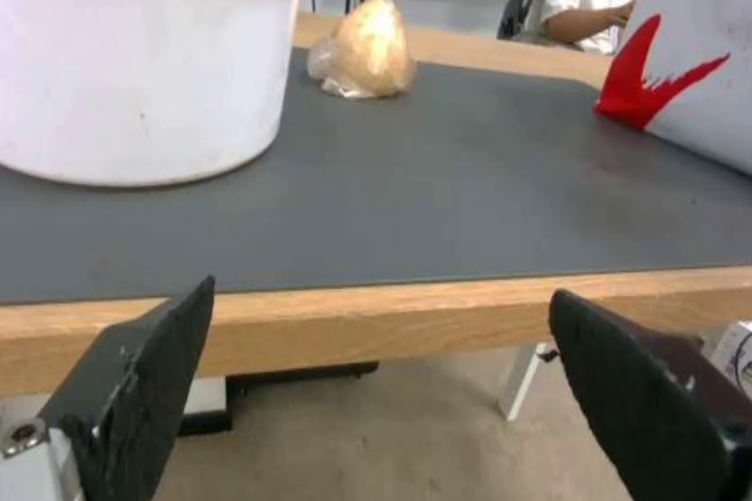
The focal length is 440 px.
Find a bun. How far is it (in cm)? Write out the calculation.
Pixel: (369, 46)
Edges: (307, 68), (407, 38)
Apparent span = sqrt((407 - 307)**2 + (68 - 38)**2) = 104 px
Actual span ~ 9.4 cm
Distance = focal length * actual span / apparent span = 440 * 9.4 / 104 = 39.8 cm
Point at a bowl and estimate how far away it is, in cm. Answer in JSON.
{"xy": [112, 78], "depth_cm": 19.5}
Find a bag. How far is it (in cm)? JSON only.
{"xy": [708, 78], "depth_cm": 41.0}
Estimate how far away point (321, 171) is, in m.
0.280
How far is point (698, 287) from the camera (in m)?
0.257
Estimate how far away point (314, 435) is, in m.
1.153
